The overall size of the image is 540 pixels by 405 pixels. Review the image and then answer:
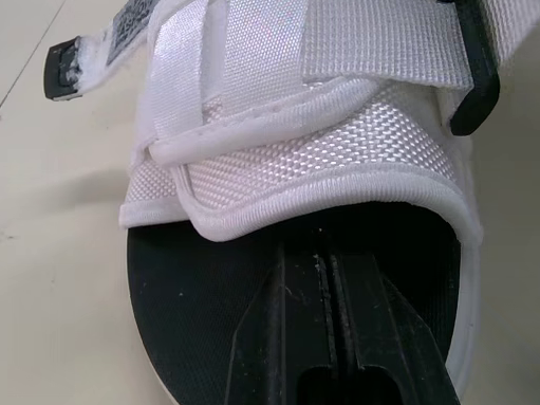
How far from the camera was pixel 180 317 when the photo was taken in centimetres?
11.1

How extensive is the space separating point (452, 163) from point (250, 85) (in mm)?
46

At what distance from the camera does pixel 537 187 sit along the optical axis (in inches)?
4.31

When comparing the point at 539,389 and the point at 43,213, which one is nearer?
the point at 539,389

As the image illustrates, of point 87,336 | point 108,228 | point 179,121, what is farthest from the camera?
point 108,228

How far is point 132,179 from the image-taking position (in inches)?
5.22

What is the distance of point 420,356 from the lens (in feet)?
0.194

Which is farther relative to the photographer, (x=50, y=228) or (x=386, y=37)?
(x=50, y=228)

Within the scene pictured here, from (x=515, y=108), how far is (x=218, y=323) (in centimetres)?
11.1

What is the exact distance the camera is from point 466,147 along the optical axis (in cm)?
9.9

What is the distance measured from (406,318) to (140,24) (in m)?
0.122

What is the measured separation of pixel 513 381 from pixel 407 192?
0.161ft

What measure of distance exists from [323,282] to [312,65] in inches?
1.69

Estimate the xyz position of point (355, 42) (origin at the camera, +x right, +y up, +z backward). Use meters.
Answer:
(0.017, 0.032, -0.084)

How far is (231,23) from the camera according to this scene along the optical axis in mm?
94

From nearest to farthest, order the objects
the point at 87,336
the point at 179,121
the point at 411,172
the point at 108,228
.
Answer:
the point at 411,172 < the point at 179,121 < the point at 87,336 < the point at 108,228

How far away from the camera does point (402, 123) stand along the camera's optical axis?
0.082 meters

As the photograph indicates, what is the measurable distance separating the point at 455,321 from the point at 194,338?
6.3 centimetres

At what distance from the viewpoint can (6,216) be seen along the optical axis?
0.189 meters

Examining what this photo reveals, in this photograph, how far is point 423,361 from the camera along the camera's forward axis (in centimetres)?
5.9

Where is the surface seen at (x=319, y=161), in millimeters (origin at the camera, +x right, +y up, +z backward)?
(10, 8, -80)

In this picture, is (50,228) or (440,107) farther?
(50,228)

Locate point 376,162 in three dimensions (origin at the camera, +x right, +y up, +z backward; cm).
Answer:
(2.0, 0.7, -7.7)
